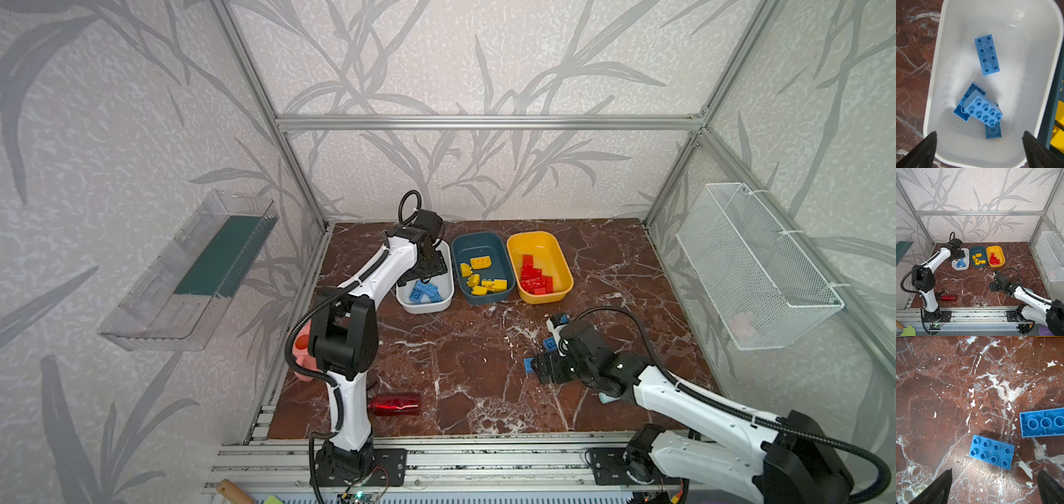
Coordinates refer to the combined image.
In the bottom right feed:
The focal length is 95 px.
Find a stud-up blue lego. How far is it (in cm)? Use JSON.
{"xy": [992, 453], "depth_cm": 13.6}
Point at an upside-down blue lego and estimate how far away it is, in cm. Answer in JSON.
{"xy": [1048, 421], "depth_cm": 12.3}
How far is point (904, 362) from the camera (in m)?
0.23
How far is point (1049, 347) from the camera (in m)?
0.15
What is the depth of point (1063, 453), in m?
0.13
